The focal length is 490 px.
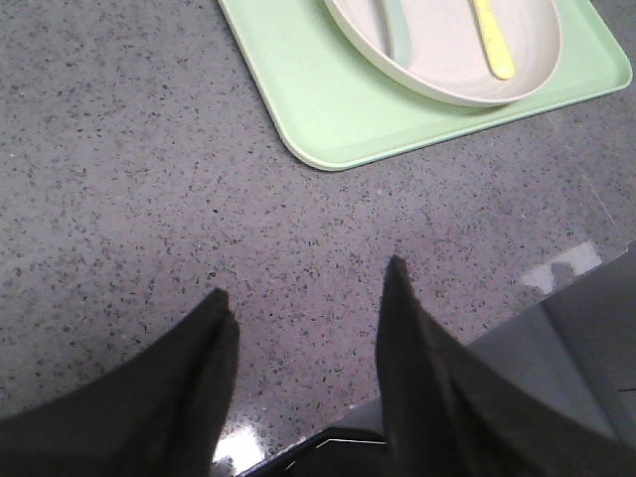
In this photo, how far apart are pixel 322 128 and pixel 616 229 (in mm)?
251

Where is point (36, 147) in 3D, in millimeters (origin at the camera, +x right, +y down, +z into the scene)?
(-150, -36, 260)

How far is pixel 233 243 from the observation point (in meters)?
0.278

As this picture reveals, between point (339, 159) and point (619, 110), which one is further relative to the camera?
point (619, 110)

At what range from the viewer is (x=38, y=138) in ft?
0.860

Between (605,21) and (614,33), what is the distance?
1.6cm

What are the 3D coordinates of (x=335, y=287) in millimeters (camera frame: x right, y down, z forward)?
(10, 42, 288)

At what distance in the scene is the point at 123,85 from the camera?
291mm

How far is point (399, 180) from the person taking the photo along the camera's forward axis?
0.335 m

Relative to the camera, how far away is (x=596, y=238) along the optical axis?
0.378 metres

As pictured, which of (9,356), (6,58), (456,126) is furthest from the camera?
(456,126)

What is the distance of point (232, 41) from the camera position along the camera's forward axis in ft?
1.089

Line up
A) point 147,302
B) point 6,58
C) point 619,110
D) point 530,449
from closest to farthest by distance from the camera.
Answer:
point 530,449 < point 147,302 < point 6,58 < point 619,110

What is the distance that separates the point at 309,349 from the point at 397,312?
0.164m

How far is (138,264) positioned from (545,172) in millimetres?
309

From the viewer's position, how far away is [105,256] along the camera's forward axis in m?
0.251

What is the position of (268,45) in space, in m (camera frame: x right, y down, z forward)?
(-0.035, -0.119, 0.339)

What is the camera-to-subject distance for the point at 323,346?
0.272 meters

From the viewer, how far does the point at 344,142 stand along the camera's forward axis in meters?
0.329

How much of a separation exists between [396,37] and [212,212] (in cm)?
19.0

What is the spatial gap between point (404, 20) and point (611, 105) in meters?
0.227

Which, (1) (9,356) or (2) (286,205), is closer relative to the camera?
(1) (9,356)

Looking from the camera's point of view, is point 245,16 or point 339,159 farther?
point 245,16
